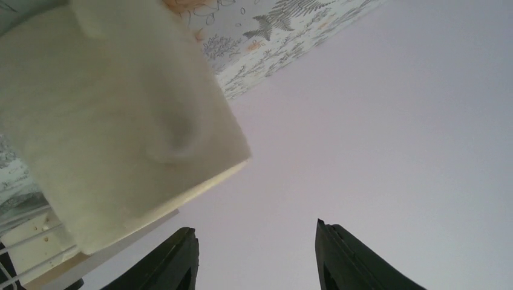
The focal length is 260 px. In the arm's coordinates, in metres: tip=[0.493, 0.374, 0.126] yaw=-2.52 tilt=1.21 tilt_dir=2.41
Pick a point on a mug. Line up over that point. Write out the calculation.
Mug: at (115, 121)
Going straight down, the gripper lands at: (183, 101)
Error right in the image ~ -0.024 m
Error up in the image ~ 0.005 m, after correcting for the viewing angle (in raw pixels, the point is below the landing spot)
Image right, in the arm's axes = (cos(yaw), sin(yaw)) = (cos(-2.52), sin(-2.52)) = (-0.813, -0.582)
Image up, in the arm's axes = (-sin(yaw), cos(yaw)) = (0.582, -0.813)
Move = error right * image right + error up * image up = -0.024 * (-0.813, -0.582) + 0.005 * (0.582, -0.813) = (0.022, 0.010) m
Goal = tip + move = (0.493, 0.374) + (0.022, 0.010) = (0.515, 0.384) m
Length of the move = sqrt(0.022**2 + 0.010**2) = 0.024 m
Already lined up (within 0.02 m)? 0.024 >= 0.02, so no
